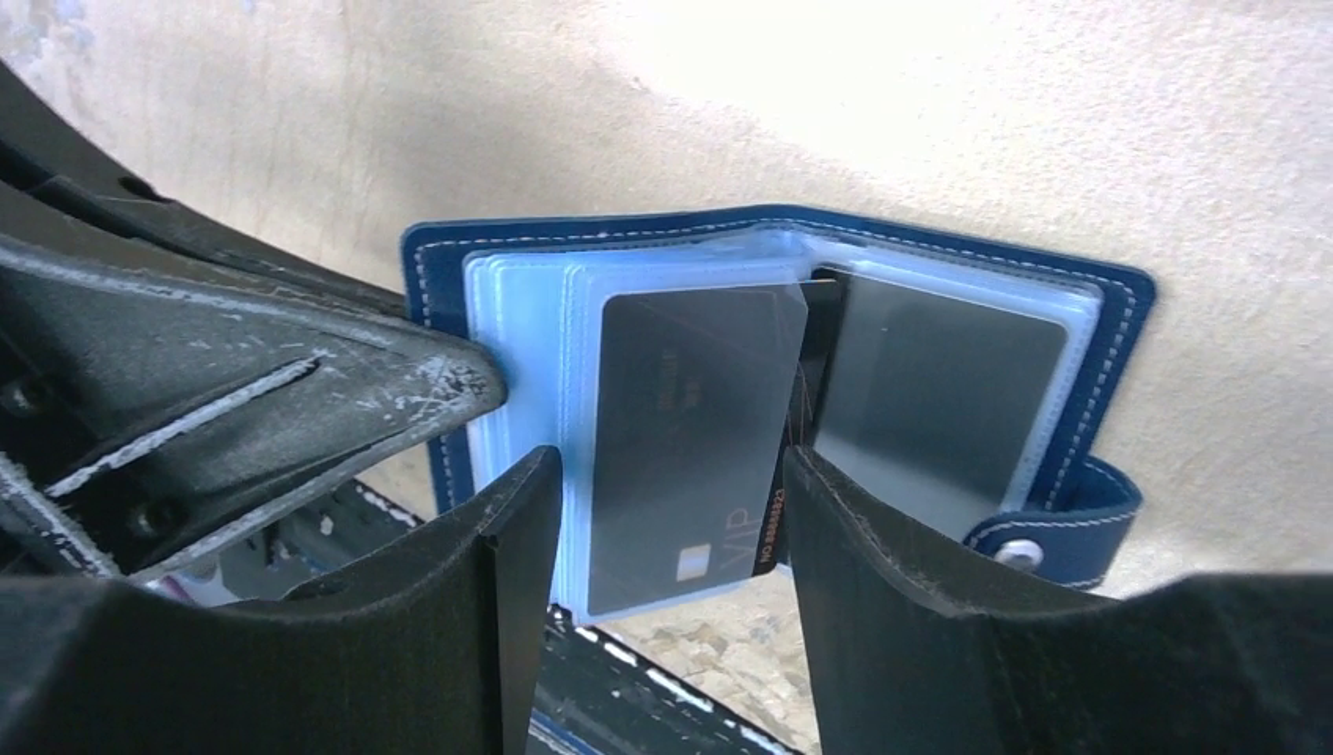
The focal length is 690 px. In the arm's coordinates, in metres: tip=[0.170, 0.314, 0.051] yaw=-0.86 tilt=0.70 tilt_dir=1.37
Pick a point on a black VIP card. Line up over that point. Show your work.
Black VIP card: at (701, 346)
Going straight down, the gripper lands at: (675, 455)
Error right in the picture: about 0.005 m
Error up in the picture: about 0.026 m
Picture right, in the arm's axes = (cos(yaw), sin(yaw)) = (cos(-0.86), sin(-0.86)) = (0.652, -0.758)
Picture up, in the arm's axes = (-sin(yaw), cos(yaw)) = (0.758, 0.652)
Move = error right * picture right + error up * picture up = 0.005 * (0.652, -0.758) + 0.026 * (0.758, 0.652) = (0.023, 0.013) m
Target = tip + move = (0.170, 0.314) + (0.023, 0.013) = (0.193, 0.327) m
Length of the move = sqrt(0.023^2 + 0.013^2) = 0.026 m
Lined up already (within 0.02 m)? 0.026 >= 0.02, so no
